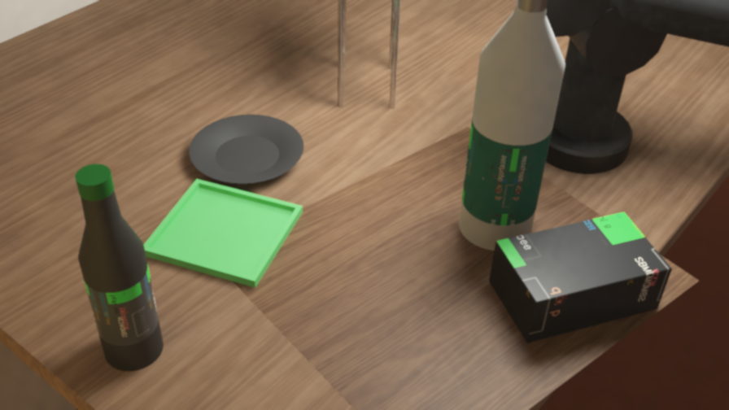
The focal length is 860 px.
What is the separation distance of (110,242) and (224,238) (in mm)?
254

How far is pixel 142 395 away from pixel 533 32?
526 millimetres

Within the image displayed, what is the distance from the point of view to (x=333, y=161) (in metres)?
1.137

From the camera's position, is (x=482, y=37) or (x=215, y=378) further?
(x=482, y=37)

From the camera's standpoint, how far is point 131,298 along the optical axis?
31.83 inches

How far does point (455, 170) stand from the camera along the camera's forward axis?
1128 mm

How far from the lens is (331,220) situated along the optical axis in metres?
1.048

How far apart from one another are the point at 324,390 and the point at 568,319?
266 mm

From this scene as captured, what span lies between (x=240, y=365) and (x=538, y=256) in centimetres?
33.2

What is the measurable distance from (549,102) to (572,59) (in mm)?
208

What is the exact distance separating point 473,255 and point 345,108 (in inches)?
13.19

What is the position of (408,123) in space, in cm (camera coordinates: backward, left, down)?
(-120.6, -6.2, -11.4)

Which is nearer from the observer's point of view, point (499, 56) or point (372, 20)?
point (499, 56)

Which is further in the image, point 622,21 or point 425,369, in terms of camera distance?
point 622,21

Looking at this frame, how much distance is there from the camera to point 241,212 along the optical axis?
3.448 ft

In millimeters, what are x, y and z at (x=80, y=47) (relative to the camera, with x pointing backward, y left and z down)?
(-1339, 441, -244)

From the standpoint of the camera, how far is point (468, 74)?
1.305 metres

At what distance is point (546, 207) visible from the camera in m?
1.075

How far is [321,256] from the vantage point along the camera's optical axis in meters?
1.001

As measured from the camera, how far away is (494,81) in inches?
34.53

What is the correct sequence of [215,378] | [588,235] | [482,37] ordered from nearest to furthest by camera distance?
1. [215,378]
2. [588,235]
3. [482,37]

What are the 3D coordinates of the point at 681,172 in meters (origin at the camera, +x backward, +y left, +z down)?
(-1.135, -0.417, -0.042)

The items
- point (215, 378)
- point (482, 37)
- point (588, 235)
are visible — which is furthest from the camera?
point (482, 37)
